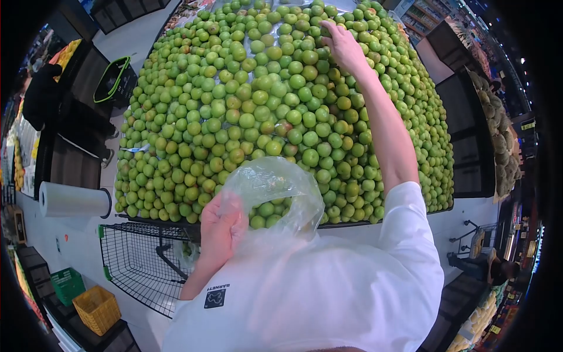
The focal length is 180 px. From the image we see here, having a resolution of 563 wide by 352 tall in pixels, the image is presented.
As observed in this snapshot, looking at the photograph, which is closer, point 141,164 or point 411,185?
point 411,185

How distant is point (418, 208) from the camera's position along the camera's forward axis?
0.690 ft

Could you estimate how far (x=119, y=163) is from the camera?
0.452 metres

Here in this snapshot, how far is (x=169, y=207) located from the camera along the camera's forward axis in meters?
0.446

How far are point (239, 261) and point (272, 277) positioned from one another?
0.081 m

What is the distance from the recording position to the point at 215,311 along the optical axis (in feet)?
0.612

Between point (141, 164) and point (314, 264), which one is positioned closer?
point (314, 264)

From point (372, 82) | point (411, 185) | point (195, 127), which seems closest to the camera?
point (411, 185)

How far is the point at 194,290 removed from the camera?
0.294 m

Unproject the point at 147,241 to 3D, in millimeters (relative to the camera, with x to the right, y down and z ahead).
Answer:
(-851, 410, 938)

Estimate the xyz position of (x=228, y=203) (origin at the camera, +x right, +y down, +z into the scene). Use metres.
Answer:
(-0.064, 0.033, 0.247)

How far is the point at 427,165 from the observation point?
1.558ft

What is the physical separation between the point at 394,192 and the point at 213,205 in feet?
0.984

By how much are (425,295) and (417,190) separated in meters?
0.176

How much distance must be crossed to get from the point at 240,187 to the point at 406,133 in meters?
0.313

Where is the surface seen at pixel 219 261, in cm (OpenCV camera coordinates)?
(-9.1, 13.5, 26.8)

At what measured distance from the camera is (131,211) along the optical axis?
45.0cm

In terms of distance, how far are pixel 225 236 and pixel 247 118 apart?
0.931 ft

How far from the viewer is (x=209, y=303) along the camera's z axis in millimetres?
203

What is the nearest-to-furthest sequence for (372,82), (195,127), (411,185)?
(411,185) → (372,82) → (195,127)

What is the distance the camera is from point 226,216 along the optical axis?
24.5 cm

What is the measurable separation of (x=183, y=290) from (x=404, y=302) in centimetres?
42.3
